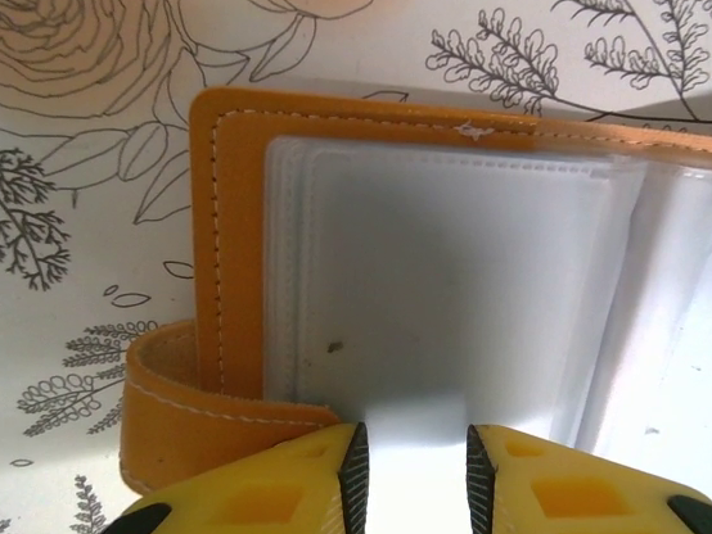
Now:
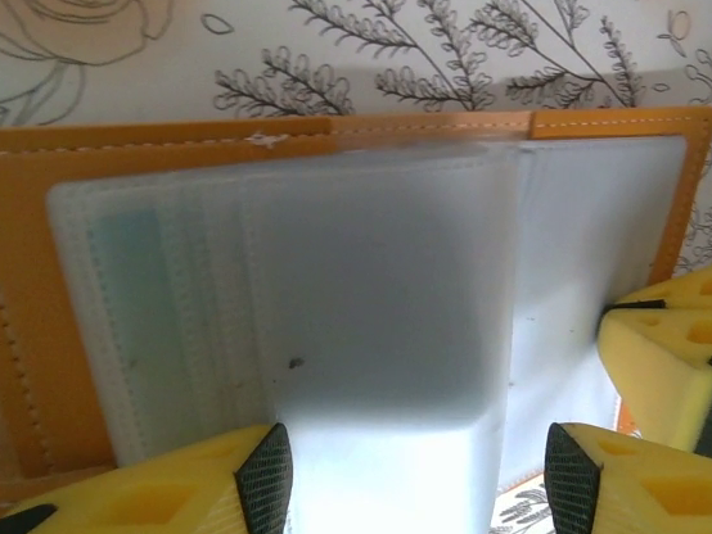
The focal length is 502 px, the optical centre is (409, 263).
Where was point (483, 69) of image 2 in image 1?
[702, 44]
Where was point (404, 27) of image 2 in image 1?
out of view
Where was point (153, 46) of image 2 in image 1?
[380, 2]
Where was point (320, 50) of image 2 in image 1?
[535, 14]
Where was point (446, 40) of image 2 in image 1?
[667, 9]
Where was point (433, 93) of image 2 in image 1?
[643, 66]
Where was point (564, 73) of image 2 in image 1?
out of view
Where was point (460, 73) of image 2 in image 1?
[676, 47]
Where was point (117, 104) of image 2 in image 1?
[340, 58]
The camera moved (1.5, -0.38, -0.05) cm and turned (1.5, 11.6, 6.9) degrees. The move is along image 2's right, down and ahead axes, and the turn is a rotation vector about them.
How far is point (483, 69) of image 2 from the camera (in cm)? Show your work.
Match in image 1: (702, 44)
Lens distortion: small
Without the rotation = (702, 44) rotated by (-1.5, -11.6, -6.9) degrees = (552, 52)
Disparity in x = 552 - 483 = 69 px
Pixels from centre = 552 - 409 = 143 px
Depth = (focal length * move right - pixels from centre * move ahead) / disparity = (502 * 1.5 - 143 * (-0.05)) / 69 = (753 - (-7.15)) / 69 = 760.15 / 69 = 11.0 cm
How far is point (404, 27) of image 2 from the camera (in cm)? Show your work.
Match in image 1: out of view, so can't triangulate
Estimated depth: about 9.7 cm
